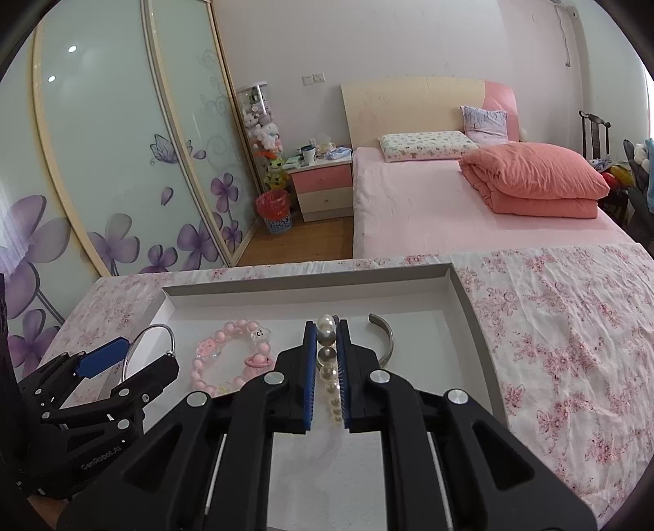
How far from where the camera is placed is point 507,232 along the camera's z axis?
75.2 centimetres

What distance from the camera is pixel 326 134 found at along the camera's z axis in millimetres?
1741

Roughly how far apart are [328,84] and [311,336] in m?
2.073

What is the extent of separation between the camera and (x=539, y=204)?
2.378ft

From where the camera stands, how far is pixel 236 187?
5.852 feet

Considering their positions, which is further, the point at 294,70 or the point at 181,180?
the point at 294,70

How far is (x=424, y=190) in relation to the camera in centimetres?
110.0

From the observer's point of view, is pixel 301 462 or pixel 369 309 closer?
pixel 301 462

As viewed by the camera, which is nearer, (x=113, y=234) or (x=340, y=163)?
(x=113, y=234)

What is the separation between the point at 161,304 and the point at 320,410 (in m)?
0.227

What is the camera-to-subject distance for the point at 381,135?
68.14 inches

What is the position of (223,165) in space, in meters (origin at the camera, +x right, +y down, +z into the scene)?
(-0.745, -0.725, 1.622)

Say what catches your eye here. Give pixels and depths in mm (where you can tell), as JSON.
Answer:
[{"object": "pink bed", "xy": [450, 213], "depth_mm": 907}, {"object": "pearl bracelet", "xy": [327, 337]}, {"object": "pink floral cloth", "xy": [564, 323]}, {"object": "folded salmon quilt", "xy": [536, 176]}]

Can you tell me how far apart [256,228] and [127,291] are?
5.809 ft

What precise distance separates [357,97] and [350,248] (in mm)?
1167

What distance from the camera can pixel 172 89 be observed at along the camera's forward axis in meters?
1.002

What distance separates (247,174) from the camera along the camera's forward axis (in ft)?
6.472

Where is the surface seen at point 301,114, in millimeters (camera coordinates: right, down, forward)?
(-203, -1219, 1771)
